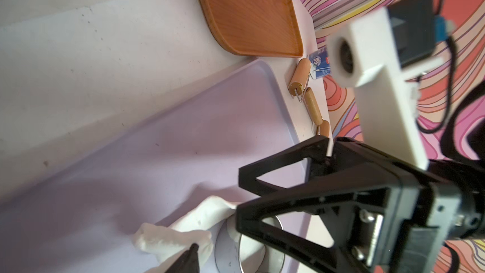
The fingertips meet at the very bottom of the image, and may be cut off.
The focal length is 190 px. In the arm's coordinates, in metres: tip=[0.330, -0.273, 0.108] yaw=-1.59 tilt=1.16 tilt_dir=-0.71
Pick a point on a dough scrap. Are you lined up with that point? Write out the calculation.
Dough scrap: at (181, 235)
Going straight down, the gripper lands at: (166, 247)
Gap right in the image ≈ -0.005 m (as if seen from straight overhead; perspective puts the point's pixel right of the landing spot)
Gap up in the image ≈ 0.009 m
Image right, in the arm's axes = (cos(yaw), sin(yaw)) = (cos(-1.59), sin(-1.59)) = (-0.019, -1.000)
Image up, in the arm's axes = (-sin(yaw), cos(yaw)) = (1.000, -0.019)
Move = gap right · image right + gap up · image up = -0.005 · (-0.019, -1.000) + 0.009 · (1.000, -0.019) = (0.009, 0.005) m
New position = tip + move = (0.330, -0.273) + (0.009, 0.005) = (0.339, -0.268) m
Length of the move = √(0.009² + 0.005²) = 0.010 m
Lined up (within 0.02 m)? 0.010 < 0.02, so yes
